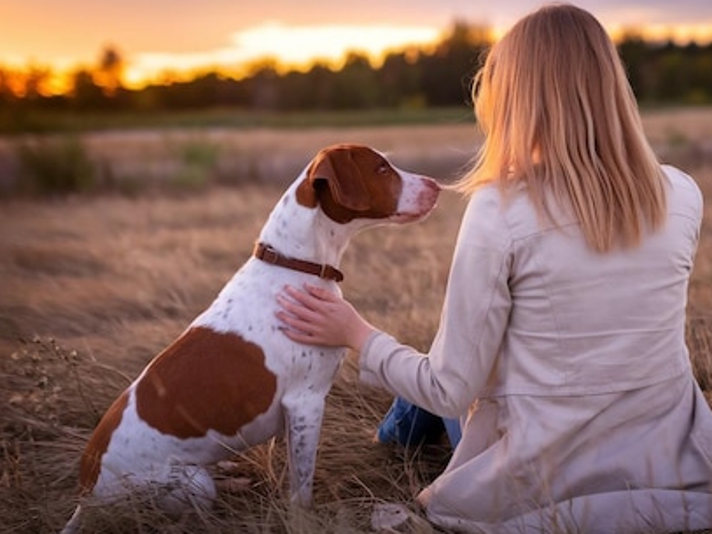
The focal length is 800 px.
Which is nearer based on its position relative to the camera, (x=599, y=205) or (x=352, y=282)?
(x=599, y=205)

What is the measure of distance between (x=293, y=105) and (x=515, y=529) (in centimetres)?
4578

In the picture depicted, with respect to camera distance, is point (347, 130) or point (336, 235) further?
point (347, 130)

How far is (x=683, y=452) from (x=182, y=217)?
32.2ft

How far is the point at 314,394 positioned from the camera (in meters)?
3.21

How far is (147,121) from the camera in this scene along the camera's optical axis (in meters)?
28.2

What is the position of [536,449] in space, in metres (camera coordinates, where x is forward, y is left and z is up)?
(2.53, -0.58, -0.58)

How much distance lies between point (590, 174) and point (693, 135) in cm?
2275

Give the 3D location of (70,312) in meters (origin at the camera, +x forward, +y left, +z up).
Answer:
(6.53, 2.24, -0.36)

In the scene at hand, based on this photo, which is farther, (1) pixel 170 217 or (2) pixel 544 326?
(1) pixel 170 217

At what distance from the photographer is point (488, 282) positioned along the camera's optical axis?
2.42 meters

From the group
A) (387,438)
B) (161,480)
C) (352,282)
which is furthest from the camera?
(352,282)

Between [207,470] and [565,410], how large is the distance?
1.53m

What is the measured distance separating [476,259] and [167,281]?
5.38m

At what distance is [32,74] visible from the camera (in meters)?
17.8

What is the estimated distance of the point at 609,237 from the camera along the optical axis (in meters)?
2.36

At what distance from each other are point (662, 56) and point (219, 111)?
93.7 ft

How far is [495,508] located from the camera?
271 centimetres

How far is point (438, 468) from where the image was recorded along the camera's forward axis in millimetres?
3714

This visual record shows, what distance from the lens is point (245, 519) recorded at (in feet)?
10.4

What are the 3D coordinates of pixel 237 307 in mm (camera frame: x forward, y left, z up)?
(3187, 464, -158)

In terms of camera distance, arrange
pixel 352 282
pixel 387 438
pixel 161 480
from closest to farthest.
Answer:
pixel 161 480 < pixel 387 438 < pixel 352 282

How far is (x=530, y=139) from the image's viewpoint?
248cm
